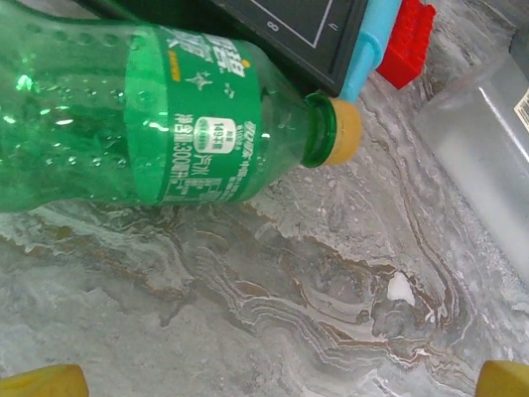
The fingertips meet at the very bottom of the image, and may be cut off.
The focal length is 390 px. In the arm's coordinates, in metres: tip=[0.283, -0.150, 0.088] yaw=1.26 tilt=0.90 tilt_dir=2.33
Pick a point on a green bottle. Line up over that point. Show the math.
Green bottle: at (101, 110)
Spot straight below the gripper: (184, 376)
Offset right in the picture ≈ -0.047 m
Offset up in the picture ≈ 0.070 m
Picture right, in the arm's axes = (cos(yaw), sin(yaw)) = (cos(1.26), sin(1.26)) = (0.306, 0.952)
Picture up, in the arm's axes = (-sin(yaw), cos(yaw)) = (-0.952, 0.306)
Move = offset right × picture right + offset up × picture up = -0.047 × (0.306, 0.952) + 0.070 × (-0.952, 0.306) = (-0.081, -0.023) m
New position = tip + move = (0.283, -0.150) + (-0.081, -0.023) = (0.202, -0.173) m
Length of the move = √((-0.081)² + (-0.023)²) = 0.084 m
Lined up before the move (within 0.02 m)? 0.084 ≥ 0.02, so no
